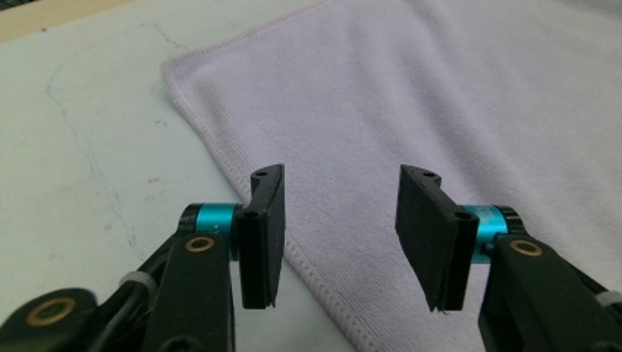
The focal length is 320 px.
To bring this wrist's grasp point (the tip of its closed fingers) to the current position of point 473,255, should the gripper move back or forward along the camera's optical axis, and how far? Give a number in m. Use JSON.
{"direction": "back", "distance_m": 0.038}

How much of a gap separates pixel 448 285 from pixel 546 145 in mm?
135

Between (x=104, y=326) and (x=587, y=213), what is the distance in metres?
0.18

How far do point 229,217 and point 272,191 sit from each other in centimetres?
1.3

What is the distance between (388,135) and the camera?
163 millimetres

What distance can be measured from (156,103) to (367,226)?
0.419ft

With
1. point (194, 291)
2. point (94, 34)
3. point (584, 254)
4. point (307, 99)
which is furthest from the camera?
point (94, 34)

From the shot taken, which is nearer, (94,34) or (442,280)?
(442,280)

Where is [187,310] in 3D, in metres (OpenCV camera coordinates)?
(-0.020, 0.022, 0.052)

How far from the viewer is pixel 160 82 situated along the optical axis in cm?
17.9

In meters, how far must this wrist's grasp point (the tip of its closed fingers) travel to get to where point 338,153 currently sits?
0.05

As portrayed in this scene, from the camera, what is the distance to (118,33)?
7.95 inches

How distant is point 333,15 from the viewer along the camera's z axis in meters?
0.22

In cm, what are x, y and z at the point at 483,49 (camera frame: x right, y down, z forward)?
(11.1, -8.2, 20.4)

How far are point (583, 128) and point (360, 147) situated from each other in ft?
0.41

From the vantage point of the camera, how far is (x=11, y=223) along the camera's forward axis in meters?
0.13

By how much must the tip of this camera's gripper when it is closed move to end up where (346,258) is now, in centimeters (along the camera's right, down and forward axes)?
(0.5, 2.6, 1.5)

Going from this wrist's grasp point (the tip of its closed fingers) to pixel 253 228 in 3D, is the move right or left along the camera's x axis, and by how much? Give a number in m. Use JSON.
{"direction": "left", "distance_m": 0.023}

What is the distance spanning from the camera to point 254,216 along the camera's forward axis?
74mm

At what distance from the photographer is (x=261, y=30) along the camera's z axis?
20.8 cm

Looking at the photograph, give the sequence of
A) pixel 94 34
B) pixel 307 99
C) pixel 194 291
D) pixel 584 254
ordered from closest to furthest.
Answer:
1. pixel 194 291
2. pixel 584 254
3. pixel 307 99
4. pixel 94 34

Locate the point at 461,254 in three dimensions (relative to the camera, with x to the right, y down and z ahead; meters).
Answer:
(0.033, 0.017, 0.071)

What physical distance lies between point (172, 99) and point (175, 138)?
0.094 feet

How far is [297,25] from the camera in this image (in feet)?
0.69

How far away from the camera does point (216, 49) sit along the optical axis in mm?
196

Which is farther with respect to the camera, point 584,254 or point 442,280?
point 584,254
